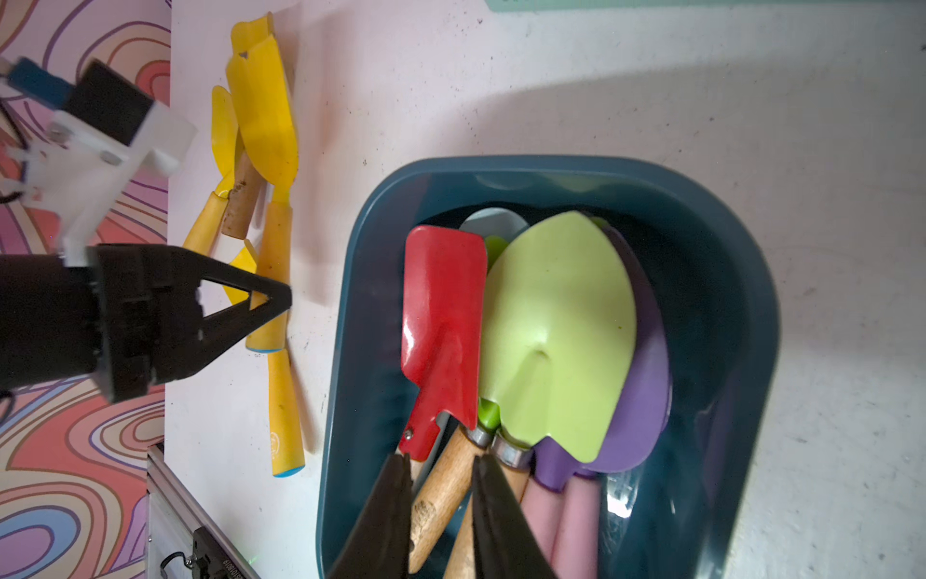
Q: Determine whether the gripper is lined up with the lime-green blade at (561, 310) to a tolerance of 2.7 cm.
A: nope
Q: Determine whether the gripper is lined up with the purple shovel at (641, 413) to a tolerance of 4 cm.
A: nope
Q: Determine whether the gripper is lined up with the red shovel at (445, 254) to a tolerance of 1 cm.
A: nope
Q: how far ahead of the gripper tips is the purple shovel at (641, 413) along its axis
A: approximately 3.4 cm
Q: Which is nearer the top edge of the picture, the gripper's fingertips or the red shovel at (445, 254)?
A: the red shovel at (445, 254)
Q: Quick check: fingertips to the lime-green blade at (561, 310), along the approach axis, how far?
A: approximately 5.7 cm
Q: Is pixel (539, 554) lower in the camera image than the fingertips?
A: yep
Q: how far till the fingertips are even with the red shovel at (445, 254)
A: approximately 9.1 cm
